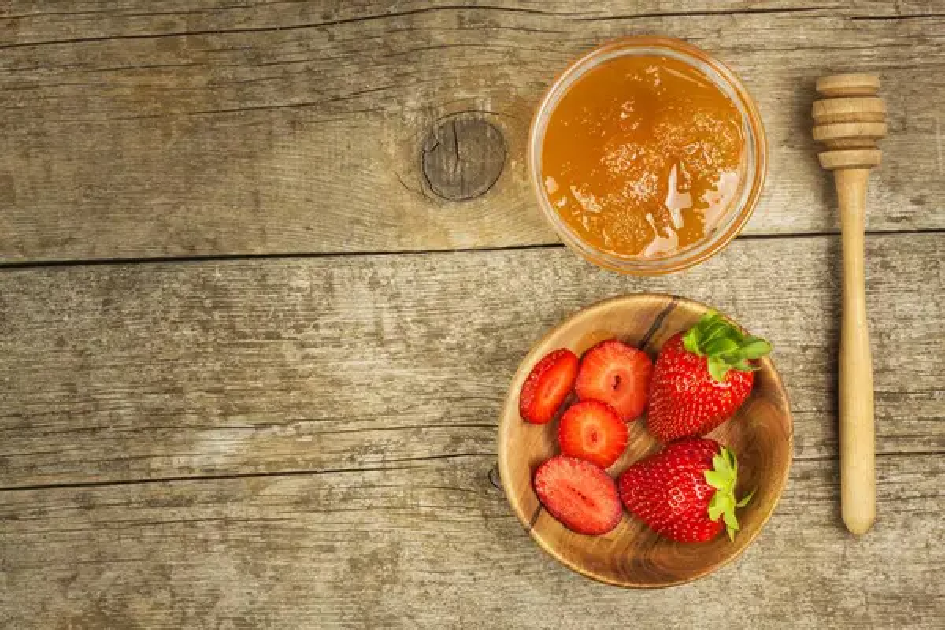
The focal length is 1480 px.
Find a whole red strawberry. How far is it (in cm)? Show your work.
Location: (701, 378)
Endpoints: (654, 435), (741, 331)
Size in pixels = sqrt((741 - 654)^2 + (435 - 331)^2) = 136 px
Actual size ≈ 4.5 cm
Distance from the camera = focal length * actual size / size in pixels = 1480 * 4.5 / 136 = 49.0 cm
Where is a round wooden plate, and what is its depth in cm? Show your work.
Location: (632, 536)
Endpoints: (553, 331), (726, 561)
Size in pixels = sqrt((726 - 553)^2 + (561 - 331)^2) = 288 px
Actual size ≈ 9.9 cm
Distance from the camera = focal length * actual size / size in pixels = 1480 * 9.9 / 288 = 50.9 cm
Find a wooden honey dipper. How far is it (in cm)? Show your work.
Location: (851, 178)
Endpoints: (848, 74), (857, 534)
Size in pixels = sqrt((857 - 848)^2 + (534 - 74)^2) = 460 px
Actual size ≈ 16.4 cm
Distance from the camera = focal length * actual size / size in pixels = 1480 * 16.4 / 460 = 52.8 cm
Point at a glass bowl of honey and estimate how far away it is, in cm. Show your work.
Location: (648, 156)
Endpoints: (644, 37), (651, 273)
Size in pixels = sqrt((651 - 644)^2 + (273 - 37)^2) = 236 px
Actual size ≈ 8.0 cm
Distance from the camera = focal length * actual size / size in pixels = 1480 * 8.0 / 236 = 50.2 cm
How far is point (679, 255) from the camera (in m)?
0.51
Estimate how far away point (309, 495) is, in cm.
54.8
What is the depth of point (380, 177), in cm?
54.3
